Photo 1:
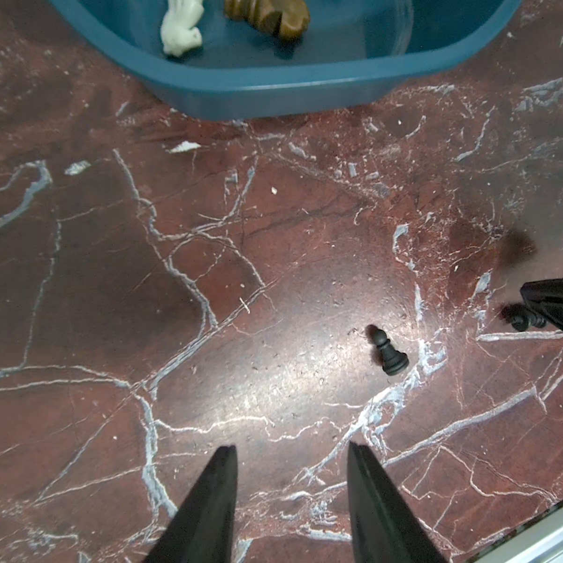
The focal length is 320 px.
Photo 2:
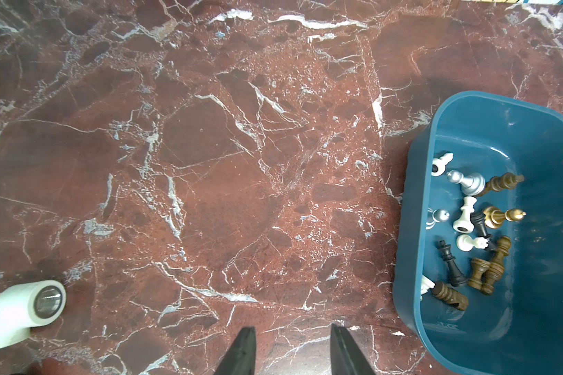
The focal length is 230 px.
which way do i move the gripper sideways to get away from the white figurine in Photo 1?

right

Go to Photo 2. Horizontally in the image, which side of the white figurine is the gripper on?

left

